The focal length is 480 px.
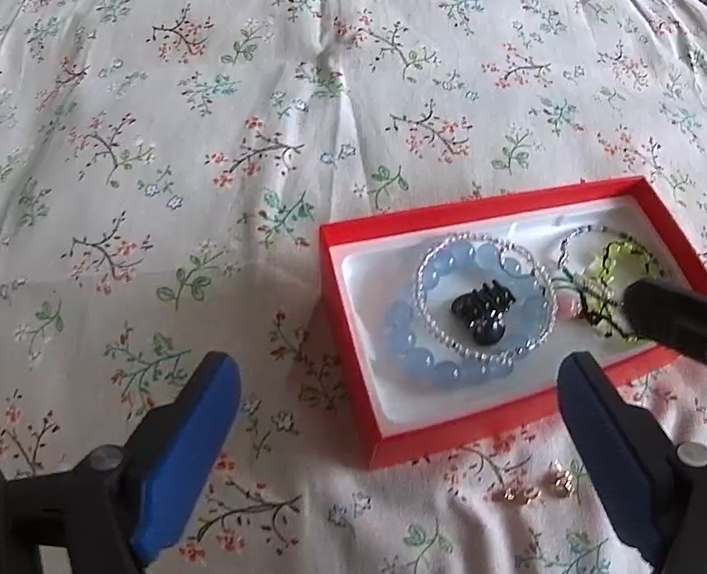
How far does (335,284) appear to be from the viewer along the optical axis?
185 mm

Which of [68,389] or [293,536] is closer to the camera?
[293,536]

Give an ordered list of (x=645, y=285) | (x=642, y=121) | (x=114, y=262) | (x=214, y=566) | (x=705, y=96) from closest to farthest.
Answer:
(x=645, y=285) < (x=214, y=566) < (x=114, y=262) < (x=642, y=121) < (x=705, y=96)

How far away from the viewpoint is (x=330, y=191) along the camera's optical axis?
268 mm

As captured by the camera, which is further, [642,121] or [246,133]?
[642,121]

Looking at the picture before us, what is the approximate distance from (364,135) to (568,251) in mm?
145

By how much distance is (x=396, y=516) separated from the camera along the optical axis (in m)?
0.188

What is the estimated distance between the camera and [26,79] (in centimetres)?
32.9

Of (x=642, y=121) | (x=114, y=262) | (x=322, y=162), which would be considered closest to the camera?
(x=114, y=262)

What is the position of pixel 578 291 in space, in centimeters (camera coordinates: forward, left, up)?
(20.2, -10.2, -0.4)

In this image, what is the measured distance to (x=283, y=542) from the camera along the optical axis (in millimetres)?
177

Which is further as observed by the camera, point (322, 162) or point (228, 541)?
point (322, 162)

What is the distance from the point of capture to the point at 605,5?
0.354 meters

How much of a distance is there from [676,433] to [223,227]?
26.5 cm

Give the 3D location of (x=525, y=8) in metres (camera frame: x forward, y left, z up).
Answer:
(0.344, -0.147, 0.240)

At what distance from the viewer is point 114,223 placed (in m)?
0.250

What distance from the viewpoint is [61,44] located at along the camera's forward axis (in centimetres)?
32.7

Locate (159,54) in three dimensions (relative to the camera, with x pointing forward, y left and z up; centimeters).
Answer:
(32.3, 15.7, 17.7)

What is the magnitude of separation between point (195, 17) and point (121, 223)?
0.617 feet

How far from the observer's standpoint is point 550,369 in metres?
0.186

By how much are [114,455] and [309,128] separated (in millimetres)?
248

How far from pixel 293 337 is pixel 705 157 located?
1.126 ft

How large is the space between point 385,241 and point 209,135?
14.6 centimetres
